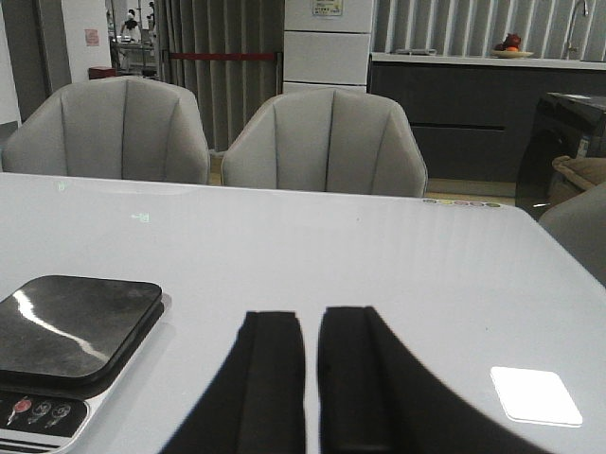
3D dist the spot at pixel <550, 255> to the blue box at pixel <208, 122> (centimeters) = not in the image
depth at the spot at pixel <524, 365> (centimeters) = 43.4
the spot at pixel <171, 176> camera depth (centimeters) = 115.3
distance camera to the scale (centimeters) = 40.0
